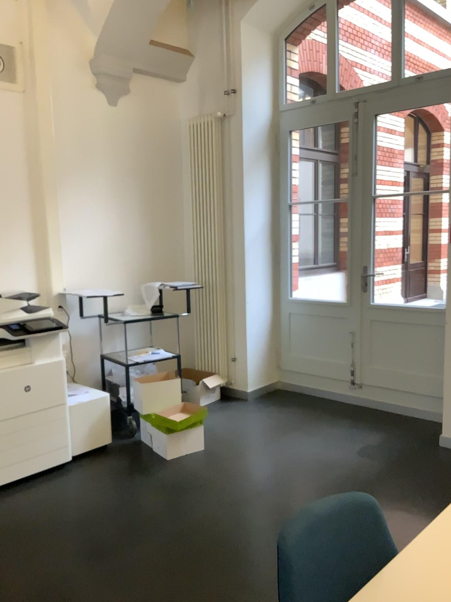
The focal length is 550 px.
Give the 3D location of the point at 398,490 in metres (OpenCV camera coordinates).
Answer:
(1.03, 1.12, 3.27)

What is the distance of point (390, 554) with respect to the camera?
147 centimetres

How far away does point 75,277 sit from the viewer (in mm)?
4605

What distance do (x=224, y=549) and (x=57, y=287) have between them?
261cm

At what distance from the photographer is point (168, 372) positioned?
4435 mm

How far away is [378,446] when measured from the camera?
3.93 metres

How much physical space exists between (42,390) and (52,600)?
149 centimetres

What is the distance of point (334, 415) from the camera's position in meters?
4.62

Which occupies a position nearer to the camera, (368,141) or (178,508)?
(178,508)

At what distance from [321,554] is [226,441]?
9.35ft

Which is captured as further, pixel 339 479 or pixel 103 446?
pixel 103 446

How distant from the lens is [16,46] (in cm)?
410

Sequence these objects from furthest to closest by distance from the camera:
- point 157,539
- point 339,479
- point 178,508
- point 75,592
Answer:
point 339,479, point 178,508, point 157,539, point 75,592

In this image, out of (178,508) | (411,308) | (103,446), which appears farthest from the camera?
(411,308)

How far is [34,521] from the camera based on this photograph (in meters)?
2.98

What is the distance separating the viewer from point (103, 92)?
4701 millimetres

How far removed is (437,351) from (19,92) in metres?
3.79

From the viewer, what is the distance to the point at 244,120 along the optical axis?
16.3 feet

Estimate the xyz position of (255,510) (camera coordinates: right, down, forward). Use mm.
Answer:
(165, 1164, 3054)

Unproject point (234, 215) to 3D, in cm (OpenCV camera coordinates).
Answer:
(8, -76, 494)

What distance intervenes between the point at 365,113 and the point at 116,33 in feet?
6.96

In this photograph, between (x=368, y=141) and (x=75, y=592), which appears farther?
(x=368, y=141)

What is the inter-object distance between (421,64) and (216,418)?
329cm
